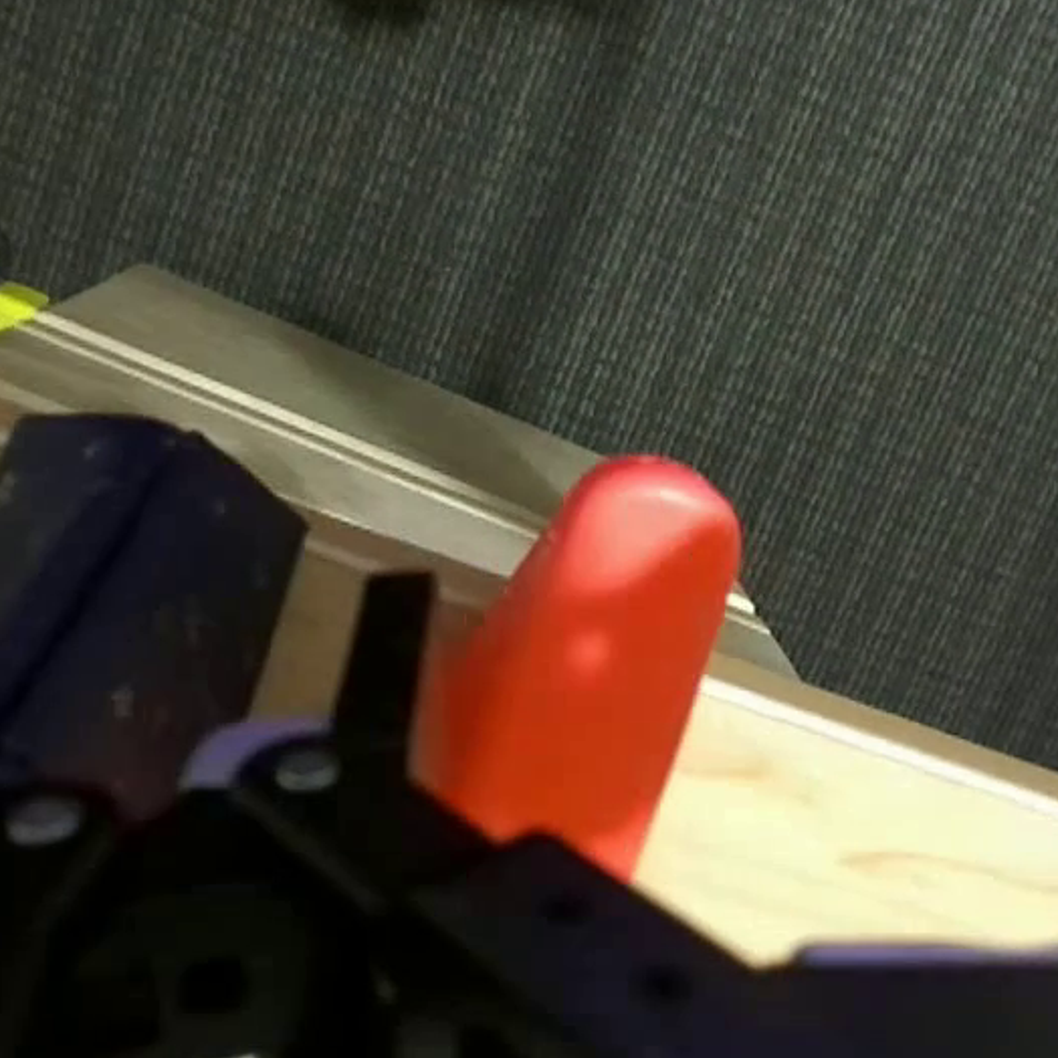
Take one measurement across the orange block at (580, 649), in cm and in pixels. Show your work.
True span ≈ 4.6 cm
Opposite edges: (481, 616), (699, 688)
Span in the image = √((699 - 481)² + (688 - 616)²) = 230 px
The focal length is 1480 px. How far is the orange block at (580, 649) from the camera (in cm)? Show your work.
Distance = focal length × true span / span in the image = 1480 × 4.6 / 230 = 29.6 cm
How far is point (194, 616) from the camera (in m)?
0.24
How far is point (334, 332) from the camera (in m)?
1.05
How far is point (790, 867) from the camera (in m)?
0.33
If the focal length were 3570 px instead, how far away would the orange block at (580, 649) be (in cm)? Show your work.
Distance = focal length × true span / span in the image = 3570 × 4.6 / 230 = 71.4 cm
